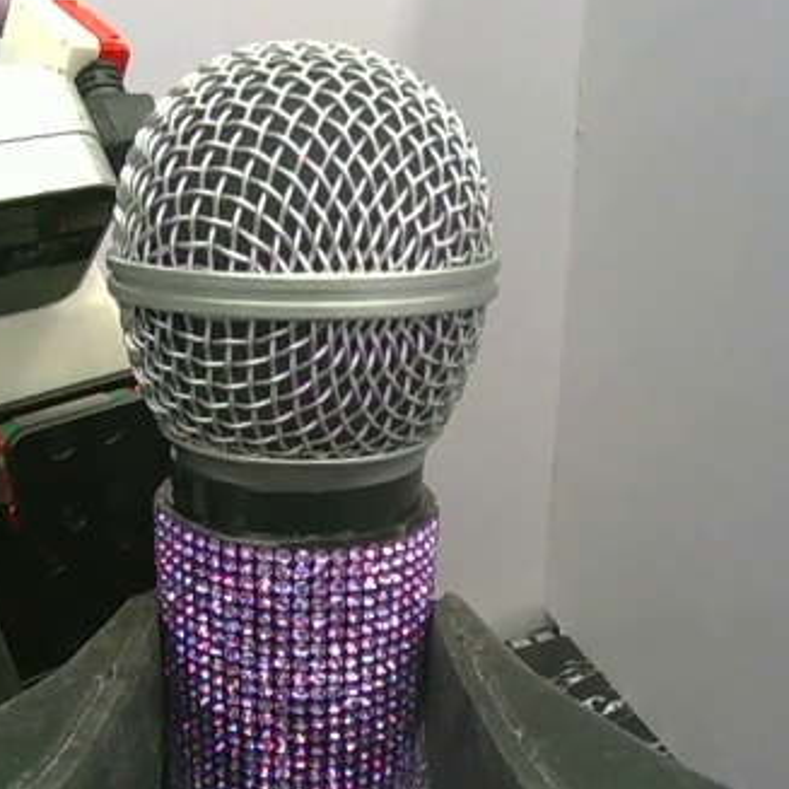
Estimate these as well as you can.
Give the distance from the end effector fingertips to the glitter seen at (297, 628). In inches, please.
1.3
